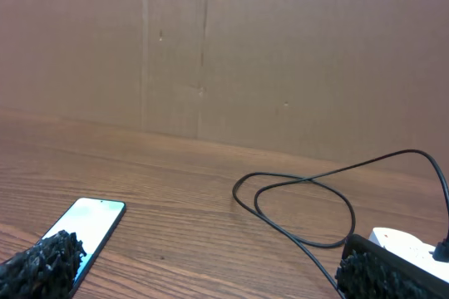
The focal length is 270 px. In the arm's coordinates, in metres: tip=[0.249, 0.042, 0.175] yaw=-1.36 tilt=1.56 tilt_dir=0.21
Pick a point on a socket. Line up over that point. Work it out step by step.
Socket: at (415, 246)
Going straight down, the gripper lands: below the picture
Offset right in the picture: about 0.236 m
Offset up in the picture: about 0.153 m
Picture right, in the arm's axes = (cos(yaw), sin(yaw)) = (cos(-1.36), sin(-1.36)) = (0.209, -0.978)
Picture up, in the arm's axes = (-sin(yaw), cos(yaw)) = (0.978, 0.209)
Move = offset right * picture right + offset up * picture up = 0.236 * (0.209, -0.978) + 0.153 * (0.978, 0.209) = (0.199, -0.199) m
Goal = tip + move = (0.249, 0.042) + (0.199, -0.199) = (0.448, -0.157) m
Distance to move = sqrt(0.199^2 + (-0.199)^2) = 0.281 m
Already lined up (within 0.02 m)? 0.281 >= 0.02, so no
